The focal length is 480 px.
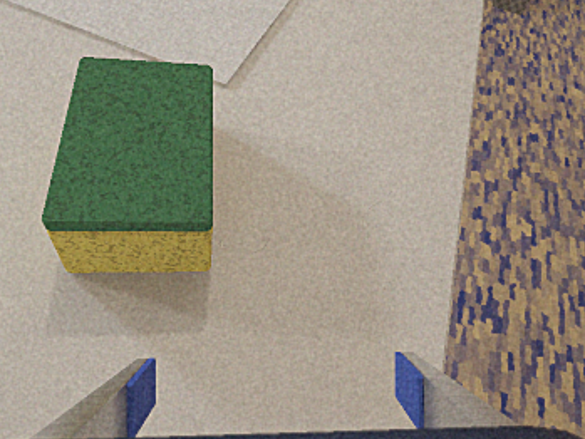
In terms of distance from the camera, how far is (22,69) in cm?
26.0

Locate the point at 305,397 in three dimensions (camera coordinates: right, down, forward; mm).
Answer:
(5, 69, 185)

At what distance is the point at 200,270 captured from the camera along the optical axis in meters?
0.205

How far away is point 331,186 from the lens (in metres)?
0.247

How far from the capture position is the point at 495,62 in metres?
1.815

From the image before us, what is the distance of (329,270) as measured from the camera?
21.9cm

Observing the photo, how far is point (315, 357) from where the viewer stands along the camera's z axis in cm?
19.5

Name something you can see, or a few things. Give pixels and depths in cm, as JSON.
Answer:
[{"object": "sponge", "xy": [134, 170], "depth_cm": 18.5}]

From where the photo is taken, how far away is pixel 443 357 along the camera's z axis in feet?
0.669

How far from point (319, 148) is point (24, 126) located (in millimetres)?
151

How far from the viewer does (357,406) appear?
0.613 feet

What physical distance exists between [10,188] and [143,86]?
77mm

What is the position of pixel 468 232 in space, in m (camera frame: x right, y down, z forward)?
(0.487, 0.035, 1.328)
